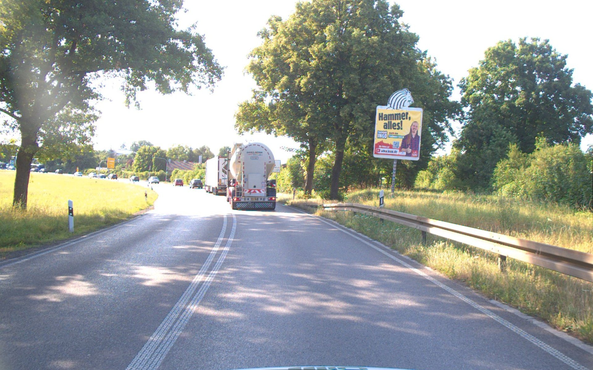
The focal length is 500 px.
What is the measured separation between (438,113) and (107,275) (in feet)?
172

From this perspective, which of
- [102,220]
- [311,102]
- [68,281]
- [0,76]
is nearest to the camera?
[68,281]

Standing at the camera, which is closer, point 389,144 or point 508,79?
point 389,144

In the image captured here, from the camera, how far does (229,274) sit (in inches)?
333

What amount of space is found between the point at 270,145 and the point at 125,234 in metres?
14.4

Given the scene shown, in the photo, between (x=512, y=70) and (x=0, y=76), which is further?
(x=512, y=70)

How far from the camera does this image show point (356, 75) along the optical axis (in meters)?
29.3

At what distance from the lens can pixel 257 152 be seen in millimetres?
28270

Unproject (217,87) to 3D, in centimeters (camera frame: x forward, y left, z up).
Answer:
(2685, 451, 488)

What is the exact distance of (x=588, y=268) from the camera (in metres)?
5.90

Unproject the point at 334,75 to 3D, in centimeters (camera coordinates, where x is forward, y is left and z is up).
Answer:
(2934, -194, 600)

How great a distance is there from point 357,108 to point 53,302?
2366 cm

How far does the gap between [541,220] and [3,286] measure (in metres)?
11.3

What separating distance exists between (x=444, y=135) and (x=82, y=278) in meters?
54.3

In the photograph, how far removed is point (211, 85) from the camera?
2672 centimetres

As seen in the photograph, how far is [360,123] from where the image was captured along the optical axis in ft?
91.5

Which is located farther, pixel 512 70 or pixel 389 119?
pixel 512 70

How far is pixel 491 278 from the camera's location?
755cm

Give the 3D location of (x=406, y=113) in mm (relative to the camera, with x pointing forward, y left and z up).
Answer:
(27480, -5813, 3582)

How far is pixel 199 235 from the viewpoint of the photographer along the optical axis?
14.6m

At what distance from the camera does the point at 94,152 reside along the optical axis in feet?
89.0

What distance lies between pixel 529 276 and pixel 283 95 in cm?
2566

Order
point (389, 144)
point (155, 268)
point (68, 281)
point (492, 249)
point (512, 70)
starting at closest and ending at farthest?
point (68, 281) → point (492, 249) → point (155, 268) → point (389, 144) → point (512, 70)
